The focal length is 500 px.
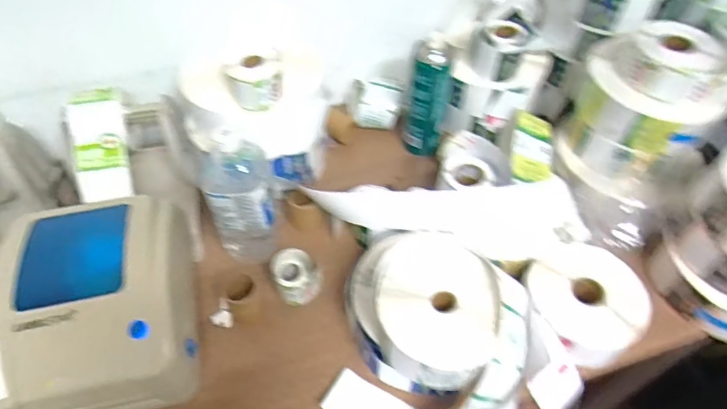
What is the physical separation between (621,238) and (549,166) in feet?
0.566

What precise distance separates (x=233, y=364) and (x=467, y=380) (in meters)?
0.289

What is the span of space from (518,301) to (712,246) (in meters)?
0.241

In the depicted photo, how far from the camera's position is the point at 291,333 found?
64.8 cm

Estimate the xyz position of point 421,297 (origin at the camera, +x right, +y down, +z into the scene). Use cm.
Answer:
(6.5, 10.5, 55.6)

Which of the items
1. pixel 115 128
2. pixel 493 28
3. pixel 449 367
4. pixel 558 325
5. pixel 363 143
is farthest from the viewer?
pixel 363 143

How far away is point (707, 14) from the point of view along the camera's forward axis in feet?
2.541

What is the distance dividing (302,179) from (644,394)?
2.740 ft

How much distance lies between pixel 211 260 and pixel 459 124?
0.457 meters

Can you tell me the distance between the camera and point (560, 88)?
0.831 metres

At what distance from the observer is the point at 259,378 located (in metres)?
0.610

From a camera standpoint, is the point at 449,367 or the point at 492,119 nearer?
the point at 449,367

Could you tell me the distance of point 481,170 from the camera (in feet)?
2.161

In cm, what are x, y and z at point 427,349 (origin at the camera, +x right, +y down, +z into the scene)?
(6.8, 15.3, 52.4)

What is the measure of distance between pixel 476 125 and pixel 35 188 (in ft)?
2.244

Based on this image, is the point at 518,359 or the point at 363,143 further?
the point at 363,143

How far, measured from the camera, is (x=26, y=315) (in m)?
0.494

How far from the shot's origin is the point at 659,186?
2.456 feet

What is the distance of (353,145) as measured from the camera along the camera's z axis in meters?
0.869

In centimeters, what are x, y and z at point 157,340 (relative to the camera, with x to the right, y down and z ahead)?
(-21.1, 13.9, 50.7)

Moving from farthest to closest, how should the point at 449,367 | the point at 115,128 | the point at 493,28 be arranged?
the point at 493,28, the point at 115,128, the point at 449,367

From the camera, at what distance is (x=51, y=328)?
19.48 inches

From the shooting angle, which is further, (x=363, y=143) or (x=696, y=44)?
(x=363, y=143)
